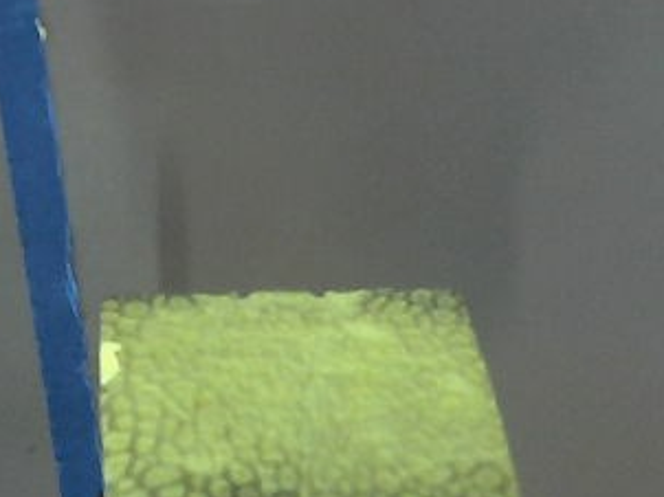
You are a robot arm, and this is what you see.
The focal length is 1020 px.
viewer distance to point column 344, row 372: 15.4 cm
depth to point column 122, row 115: 19.2 cm
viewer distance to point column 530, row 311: 23.6 cm
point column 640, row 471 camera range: 26.5 cm
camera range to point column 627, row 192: 22.8 cm
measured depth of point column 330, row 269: 21.8 cm
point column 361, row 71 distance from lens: 20.1 cm
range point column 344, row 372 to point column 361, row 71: 7.1 cm
